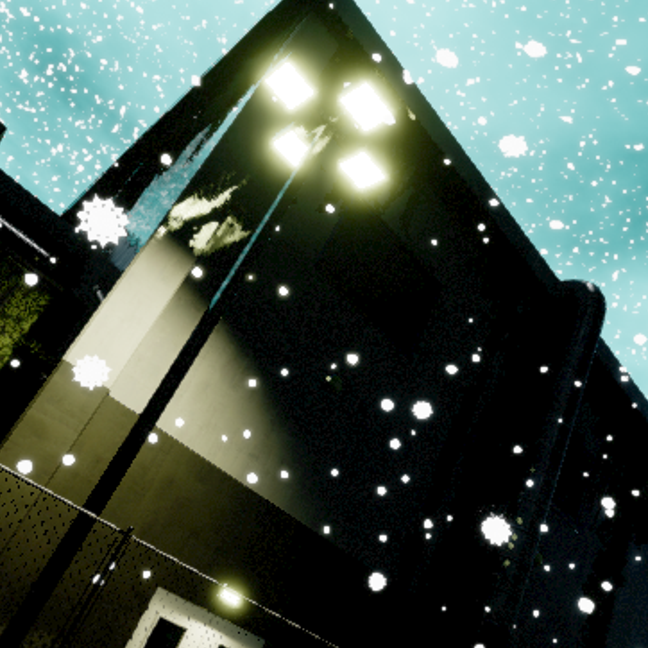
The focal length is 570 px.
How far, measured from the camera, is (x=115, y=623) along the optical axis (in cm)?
991

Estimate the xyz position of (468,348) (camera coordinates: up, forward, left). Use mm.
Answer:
(-747, 17223, -4185)

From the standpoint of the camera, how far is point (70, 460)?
28.2 feet

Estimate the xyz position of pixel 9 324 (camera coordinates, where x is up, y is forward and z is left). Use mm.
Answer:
(-21, 10885, 6199)

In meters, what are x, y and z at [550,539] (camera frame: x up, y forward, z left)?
(-7.14, 19.00, -7.39)

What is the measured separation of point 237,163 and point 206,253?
1.97m

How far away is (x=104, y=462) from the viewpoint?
33.2 feet

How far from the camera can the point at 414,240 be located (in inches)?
637

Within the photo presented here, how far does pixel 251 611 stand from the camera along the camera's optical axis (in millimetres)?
11706

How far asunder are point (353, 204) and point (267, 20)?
16.3 ft

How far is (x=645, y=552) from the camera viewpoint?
23119 millimetres

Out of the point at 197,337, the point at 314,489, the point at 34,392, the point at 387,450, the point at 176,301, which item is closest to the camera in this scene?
the point at 197,337

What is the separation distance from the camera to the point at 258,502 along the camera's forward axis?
12.1 metres

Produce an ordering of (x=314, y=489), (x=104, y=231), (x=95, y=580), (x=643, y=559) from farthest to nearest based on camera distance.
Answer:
(x=643, y=559) > (x=314, y=489) > (x=95, y=580) > (x=104, y=231)

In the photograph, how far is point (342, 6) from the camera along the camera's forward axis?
1388 cm

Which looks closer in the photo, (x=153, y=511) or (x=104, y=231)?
(x=104, y=231)

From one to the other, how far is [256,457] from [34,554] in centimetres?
467

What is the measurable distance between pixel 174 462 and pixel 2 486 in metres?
3.20

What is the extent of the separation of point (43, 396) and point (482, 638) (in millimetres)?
11643

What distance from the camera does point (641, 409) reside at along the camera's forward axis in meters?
21.7

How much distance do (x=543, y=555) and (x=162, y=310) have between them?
15.1 metres

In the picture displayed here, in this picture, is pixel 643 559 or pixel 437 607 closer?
pixel 437 607

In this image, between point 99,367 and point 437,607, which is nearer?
point 99,367
